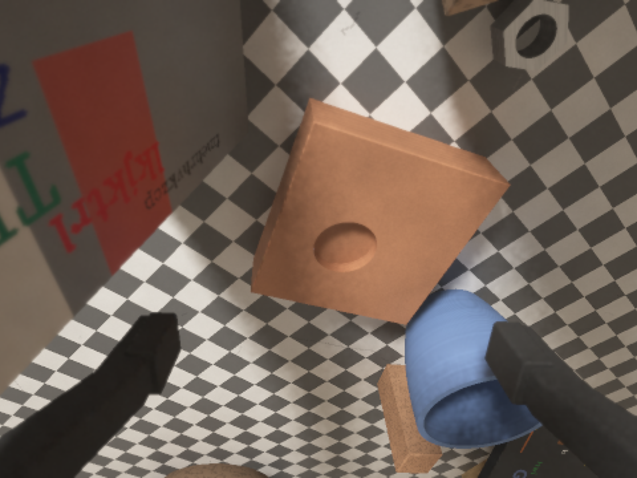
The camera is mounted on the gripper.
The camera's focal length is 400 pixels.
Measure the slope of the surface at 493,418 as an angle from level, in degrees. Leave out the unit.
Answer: 88
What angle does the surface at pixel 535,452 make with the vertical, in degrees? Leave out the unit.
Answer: 66
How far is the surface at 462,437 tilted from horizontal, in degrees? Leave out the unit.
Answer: 89
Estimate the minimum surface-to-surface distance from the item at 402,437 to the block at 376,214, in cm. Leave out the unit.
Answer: 6.2
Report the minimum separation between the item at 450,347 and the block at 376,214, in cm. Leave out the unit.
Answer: 0.9
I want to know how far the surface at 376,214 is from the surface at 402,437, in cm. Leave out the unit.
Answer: 13.3
